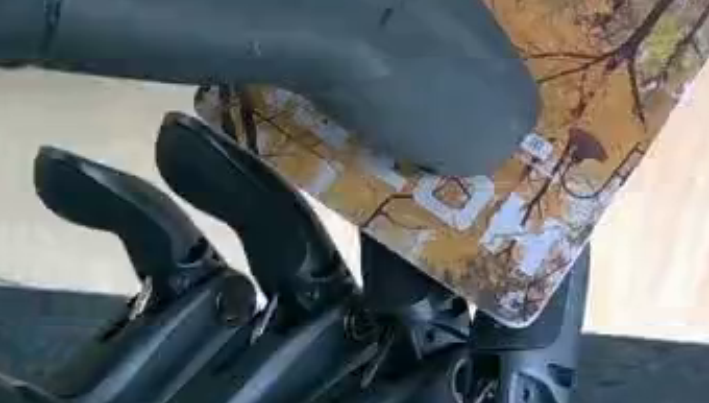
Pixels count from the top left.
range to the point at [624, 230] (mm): 285
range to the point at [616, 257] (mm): 289
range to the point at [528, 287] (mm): 137
